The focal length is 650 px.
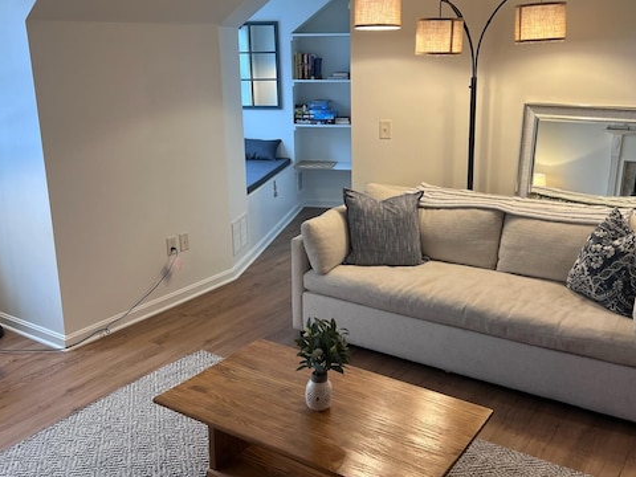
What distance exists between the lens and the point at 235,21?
428 cm

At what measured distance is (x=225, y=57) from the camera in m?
4.27

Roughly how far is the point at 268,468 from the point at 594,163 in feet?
7.87

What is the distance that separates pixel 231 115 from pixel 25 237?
1.53m

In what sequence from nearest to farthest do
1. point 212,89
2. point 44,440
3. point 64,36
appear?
point 44,440 → point 64,36 → point 212,89

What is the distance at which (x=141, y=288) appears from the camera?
392 centimetres

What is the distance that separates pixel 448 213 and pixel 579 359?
1108mm

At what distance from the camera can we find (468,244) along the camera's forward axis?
3.47 m

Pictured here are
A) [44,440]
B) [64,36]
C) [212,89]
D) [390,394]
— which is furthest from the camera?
[212,89]

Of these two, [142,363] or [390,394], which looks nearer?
[390,394]

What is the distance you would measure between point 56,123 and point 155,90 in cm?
67

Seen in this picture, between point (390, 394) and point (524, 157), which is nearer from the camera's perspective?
point (390, 394)

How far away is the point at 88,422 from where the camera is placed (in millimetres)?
2843

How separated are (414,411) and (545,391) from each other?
976 mm

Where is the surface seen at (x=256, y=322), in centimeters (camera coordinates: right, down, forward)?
(-36, 49, 386)

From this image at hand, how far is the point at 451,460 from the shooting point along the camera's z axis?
1911 millimetres

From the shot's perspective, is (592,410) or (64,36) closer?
(592,410)

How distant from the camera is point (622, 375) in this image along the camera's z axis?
104 inches

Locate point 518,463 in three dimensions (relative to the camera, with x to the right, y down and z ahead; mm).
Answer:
(771, 861, 2506)

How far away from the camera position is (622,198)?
3.45m

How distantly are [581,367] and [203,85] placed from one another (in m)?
2.72

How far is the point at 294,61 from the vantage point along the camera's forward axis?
5949mm

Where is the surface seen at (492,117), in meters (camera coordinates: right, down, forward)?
(1.04, -0.72, 3.85)
